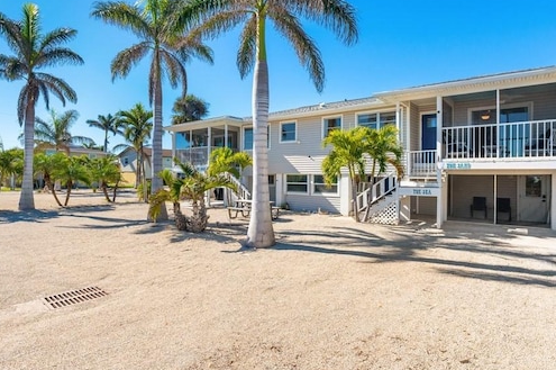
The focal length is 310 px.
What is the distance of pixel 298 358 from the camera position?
3.57 m

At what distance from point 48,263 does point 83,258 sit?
75cm

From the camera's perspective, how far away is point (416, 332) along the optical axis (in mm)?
4198

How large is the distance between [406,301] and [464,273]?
2.40m

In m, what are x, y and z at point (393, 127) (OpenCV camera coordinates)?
(4.62, -2.29, 12.67)

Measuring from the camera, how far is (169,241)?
989 cm

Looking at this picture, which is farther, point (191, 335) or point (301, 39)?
point (301, 39)

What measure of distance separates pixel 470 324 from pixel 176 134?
23658mm

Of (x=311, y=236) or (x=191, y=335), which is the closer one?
(x=191, y=335)

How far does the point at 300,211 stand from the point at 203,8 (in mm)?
11785

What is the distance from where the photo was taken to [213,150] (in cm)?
2113

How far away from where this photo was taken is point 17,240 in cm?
1005

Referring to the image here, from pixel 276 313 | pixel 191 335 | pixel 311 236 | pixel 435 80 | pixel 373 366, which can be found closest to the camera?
pixel 373 366

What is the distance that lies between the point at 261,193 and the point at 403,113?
29.4 feet

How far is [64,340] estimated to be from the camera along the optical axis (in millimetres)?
3969

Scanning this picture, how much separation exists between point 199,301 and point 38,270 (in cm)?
446

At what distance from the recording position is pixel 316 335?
4.10 metres

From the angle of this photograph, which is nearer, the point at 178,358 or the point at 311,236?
the point at 178,358

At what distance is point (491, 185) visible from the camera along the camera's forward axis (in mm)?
15277

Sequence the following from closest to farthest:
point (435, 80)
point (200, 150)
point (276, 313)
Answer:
1. point (276, 313)
2. point (435, 80)
3. point (200, 150)

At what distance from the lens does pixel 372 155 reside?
1251cm

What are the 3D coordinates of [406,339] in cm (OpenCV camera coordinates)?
(163, 196, 402)

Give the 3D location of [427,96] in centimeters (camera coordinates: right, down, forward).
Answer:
(604, -360, 1287)
